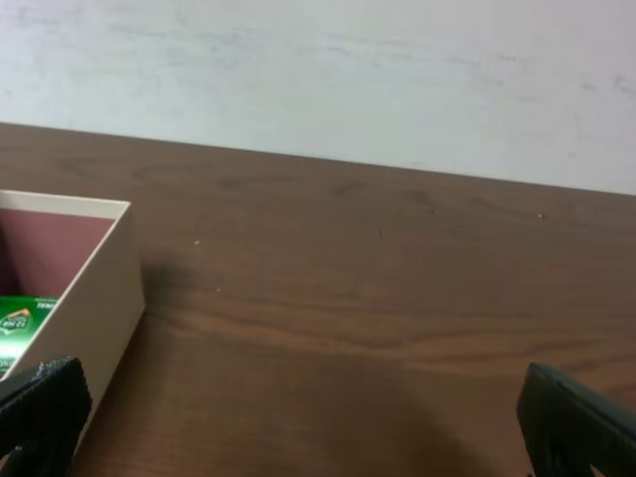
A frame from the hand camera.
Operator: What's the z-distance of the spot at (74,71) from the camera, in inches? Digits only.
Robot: 22.2
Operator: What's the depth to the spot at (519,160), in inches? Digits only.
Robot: 22.9
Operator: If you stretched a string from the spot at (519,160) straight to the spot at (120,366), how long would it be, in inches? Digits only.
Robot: 20.3
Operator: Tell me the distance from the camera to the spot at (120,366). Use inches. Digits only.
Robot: 11.4
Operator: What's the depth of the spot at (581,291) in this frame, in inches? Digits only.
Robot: 16.4
